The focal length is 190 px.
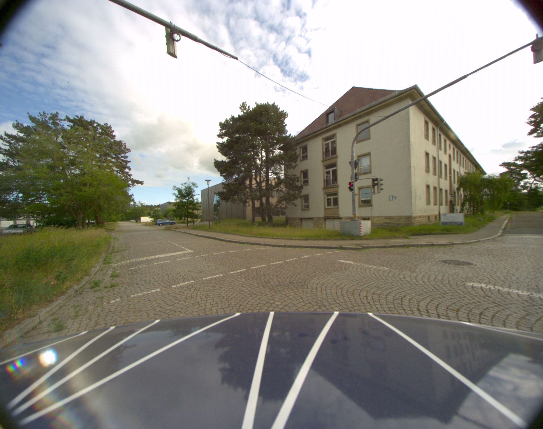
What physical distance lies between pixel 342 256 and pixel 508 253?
5.85m

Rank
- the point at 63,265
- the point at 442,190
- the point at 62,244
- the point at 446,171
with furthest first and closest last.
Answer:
the point at 446,171 > the point at 442,190 > the point at 62,244 > the point at 63,265

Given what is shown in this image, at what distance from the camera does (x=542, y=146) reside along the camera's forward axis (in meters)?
17.2

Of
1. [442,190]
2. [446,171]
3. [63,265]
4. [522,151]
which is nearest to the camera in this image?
[63,265]

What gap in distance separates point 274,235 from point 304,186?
15214 millimetres

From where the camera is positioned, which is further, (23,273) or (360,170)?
(360,170)

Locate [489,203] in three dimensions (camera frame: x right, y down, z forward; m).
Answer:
(29.28, -1.75, 25.81)

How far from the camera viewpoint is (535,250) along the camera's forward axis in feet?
24.3

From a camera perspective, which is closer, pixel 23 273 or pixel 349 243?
pixel 23 273

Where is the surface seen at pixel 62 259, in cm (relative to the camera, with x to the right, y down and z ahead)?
(-579, 117, 525)

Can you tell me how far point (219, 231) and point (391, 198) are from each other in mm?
16864

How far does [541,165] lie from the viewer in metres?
17.0

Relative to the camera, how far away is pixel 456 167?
98.4 ft

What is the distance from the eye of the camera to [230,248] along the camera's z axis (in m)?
10.3

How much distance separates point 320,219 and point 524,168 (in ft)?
63.0

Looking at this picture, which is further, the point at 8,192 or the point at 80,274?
the point at 8,192

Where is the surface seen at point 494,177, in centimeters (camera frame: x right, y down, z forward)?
(3019, -532, 2590)

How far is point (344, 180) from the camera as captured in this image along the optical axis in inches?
866

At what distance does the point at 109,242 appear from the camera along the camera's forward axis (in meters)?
14.1

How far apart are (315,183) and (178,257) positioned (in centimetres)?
2067

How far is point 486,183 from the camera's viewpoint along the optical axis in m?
26.1

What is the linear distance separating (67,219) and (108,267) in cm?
2950

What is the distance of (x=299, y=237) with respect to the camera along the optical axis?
12.1 meters
